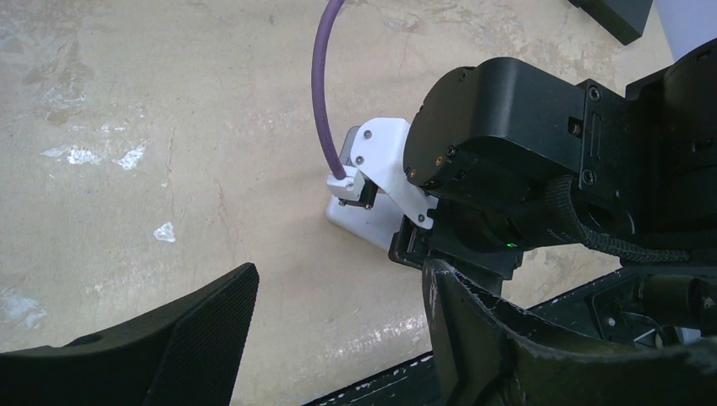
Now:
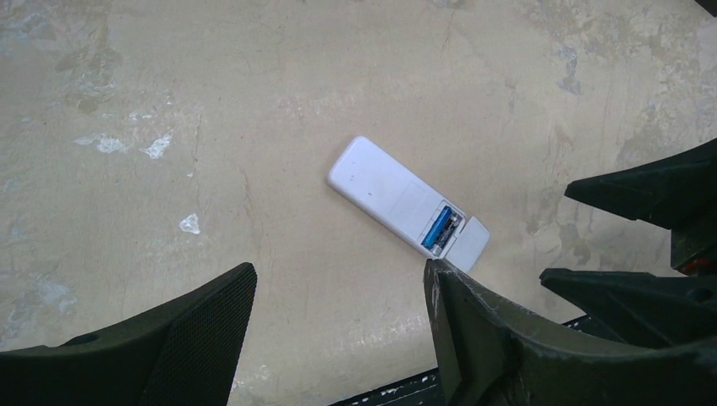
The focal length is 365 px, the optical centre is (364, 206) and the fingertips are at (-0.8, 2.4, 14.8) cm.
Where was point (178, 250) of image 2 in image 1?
[153, 259]
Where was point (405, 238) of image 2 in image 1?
[372, 241]
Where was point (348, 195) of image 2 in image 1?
[318, 202]
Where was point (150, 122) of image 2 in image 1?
[123, 134]
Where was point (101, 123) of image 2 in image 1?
[71, 135]
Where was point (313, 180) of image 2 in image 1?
[284, 188]
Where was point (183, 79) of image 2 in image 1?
[155, 93]
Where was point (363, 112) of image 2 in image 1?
[330, 125]
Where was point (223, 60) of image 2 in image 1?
[195, 75]
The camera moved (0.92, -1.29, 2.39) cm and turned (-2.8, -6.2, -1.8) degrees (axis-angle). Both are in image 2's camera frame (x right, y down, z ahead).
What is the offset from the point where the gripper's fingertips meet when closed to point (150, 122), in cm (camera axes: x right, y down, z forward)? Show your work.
Match in image 1: (123, 134)
Lens distortion: small
Without the rotation = (123, 134) rotated by (2.8, 6.2, 1.8) degrees = (176, 114)
Shift in x = 176 - 150 = 26 px
Pixels from centre = 176 - 364 = -188 px
Depth = (focal length × move right - pixels from centre × move ahead) / shift = (365 × 0.92 - (-188) × 2.39) / 26 = (335.8 - (-449.32)) / 26 = 785.12 / 26 = 30.2 cm
Right of the camera ≈ -17.9 cm
Down from the camera ≈ -7.0 cm
From the fingertips = (right, down, depth) - fingertips = (-17.9, -7.0, 30.2) - (-0.8, 2.4, 14.8) = (-17.1, -9.4, 15.4) cm
Between the fingers? no
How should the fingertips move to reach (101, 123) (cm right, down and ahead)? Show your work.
Match in image 1: (71, 135)
Lens distortion: small
Without the rotation = (71, 135) rotated by (2.8, 6.2, 1.8) degrees = (131, 114)
Shift in x = 131 - 101 = 30 px
Pixels from centre = 131 - 364 = -233 px
Depth = (focal length × move right - pixels from centre × move ahead) / shift = (365 × 0.92 - (-233) × 2.39) / 30 = (335.8 - (-556.87)) / 30 = 892.67 / 30 = 29.8 cm
Right of the camera ≈ -21.8 cm
Down from the camera ≈ -6.8 cm
From the fingertips = (right, down, depth) - fingertips = (-21.8, -6.8, 29.8) - (-0.8, 2.4, 14.8) = (-21.0, -9.2, 15.0) cm
Between the fingers? no
